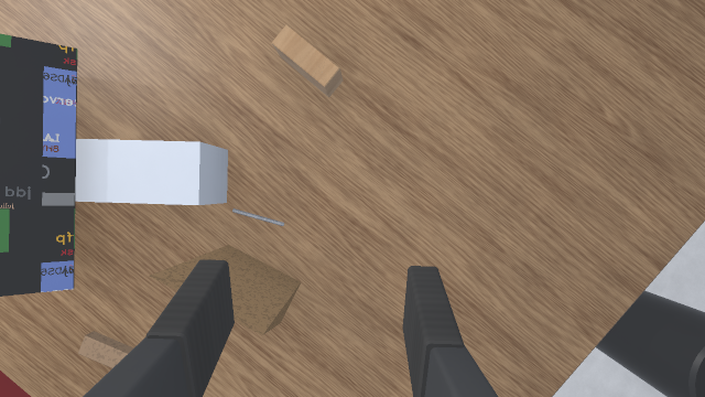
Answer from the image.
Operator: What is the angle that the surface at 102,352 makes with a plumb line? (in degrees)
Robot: 89 deg.
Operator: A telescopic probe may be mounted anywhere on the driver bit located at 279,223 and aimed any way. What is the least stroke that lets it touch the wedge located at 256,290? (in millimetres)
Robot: 30 mm.
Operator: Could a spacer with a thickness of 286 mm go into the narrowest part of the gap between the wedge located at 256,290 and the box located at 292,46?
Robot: No.
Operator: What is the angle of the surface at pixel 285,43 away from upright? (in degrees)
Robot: 89 deg.
